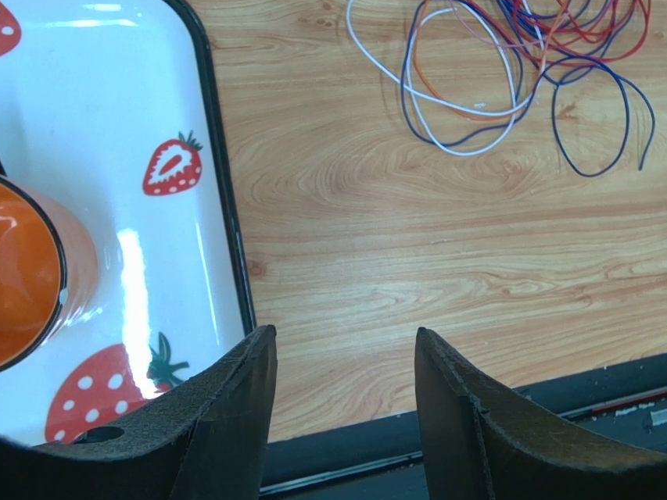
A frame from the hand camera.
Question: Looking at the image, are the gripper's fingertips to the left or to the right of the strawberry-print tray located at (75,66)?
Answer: right

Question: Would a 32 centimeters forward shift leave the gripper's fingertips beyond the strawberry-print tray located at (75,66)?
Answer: yes

